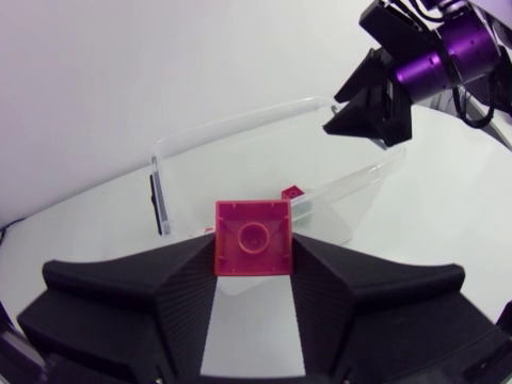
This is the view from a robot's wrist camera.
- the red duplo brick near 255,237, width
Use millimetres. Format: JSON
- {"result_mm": 32}
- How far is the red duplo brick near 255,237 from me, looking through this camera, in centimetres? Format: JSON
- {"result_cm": 9.8}
